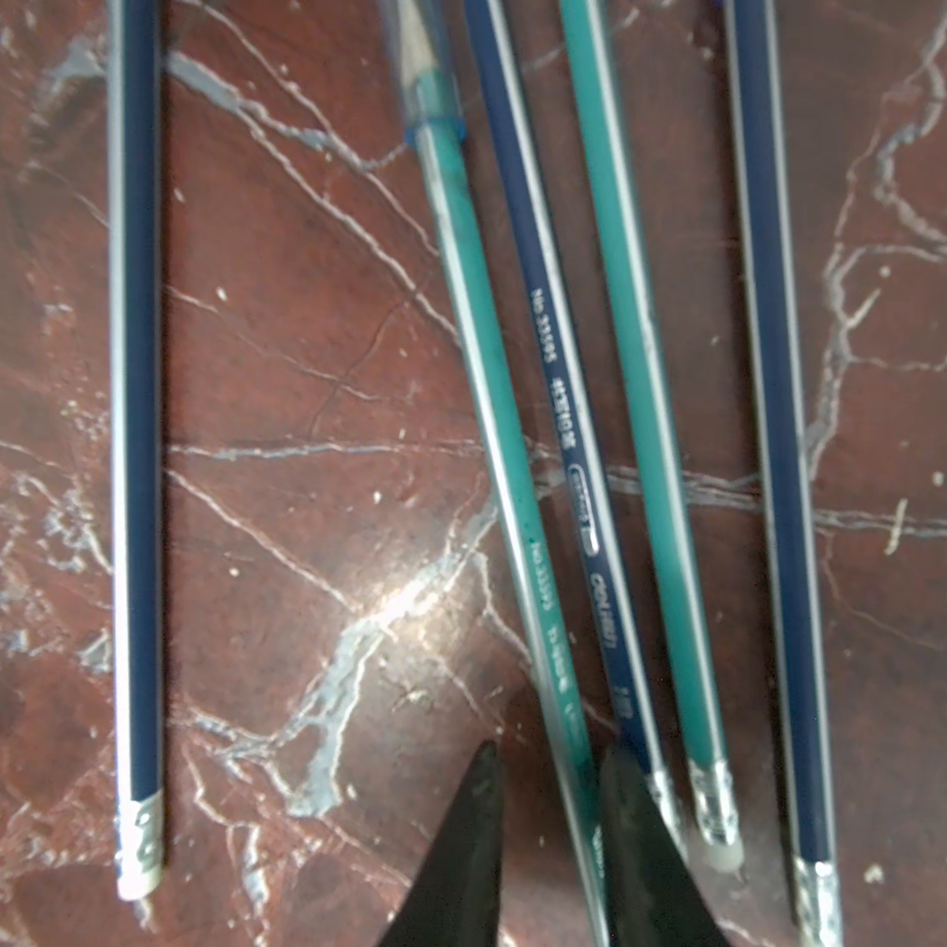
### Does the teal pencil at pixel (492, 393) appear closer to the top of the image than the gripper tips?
yes

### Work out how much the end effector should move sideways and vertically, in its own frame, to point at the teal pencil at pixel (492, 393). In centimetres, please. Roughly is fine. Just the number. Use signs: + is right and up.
(-1, 6)

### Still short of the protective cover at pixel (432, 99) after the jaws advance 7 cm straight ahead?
no

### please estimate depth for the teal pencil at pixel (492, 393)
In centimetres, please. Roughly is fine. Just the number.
9

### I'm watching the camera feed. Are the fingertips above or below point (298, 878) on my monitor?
above

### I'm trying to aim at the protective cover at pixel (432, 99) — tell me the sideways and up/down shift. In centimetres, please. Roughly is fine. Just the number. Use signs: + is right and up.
(-2, 10)

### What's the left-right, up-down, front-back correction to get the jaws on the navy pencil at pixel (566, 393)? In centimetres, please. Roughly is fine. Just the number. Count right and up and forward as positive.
(0, 6, 2)

